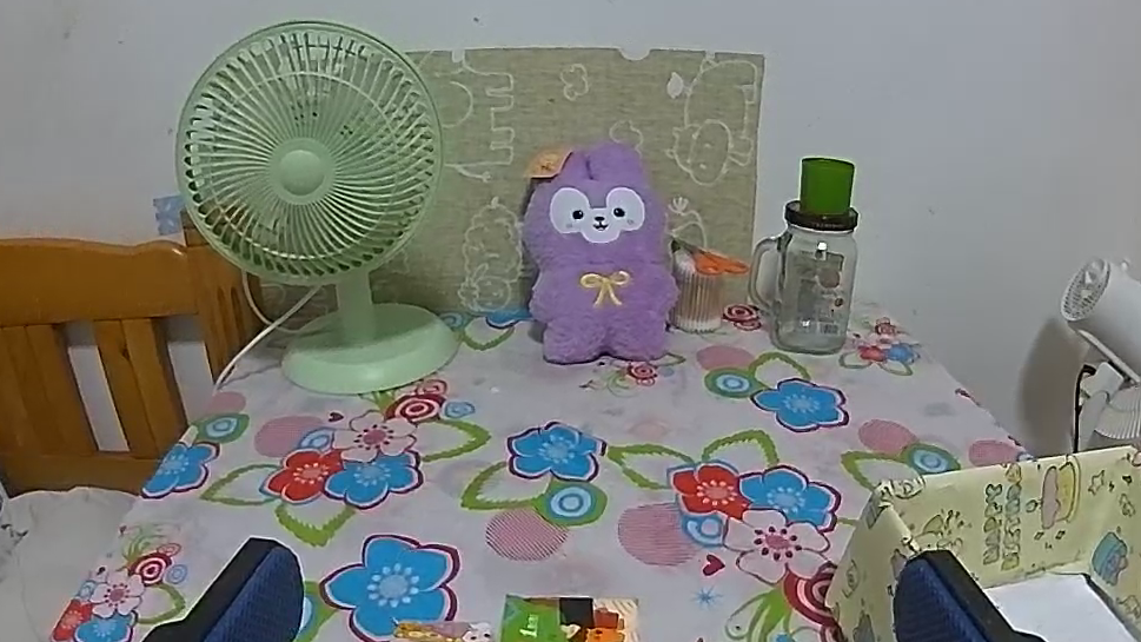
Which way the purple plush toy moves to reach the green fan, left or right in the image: left.
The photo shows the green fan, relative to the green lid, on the left.
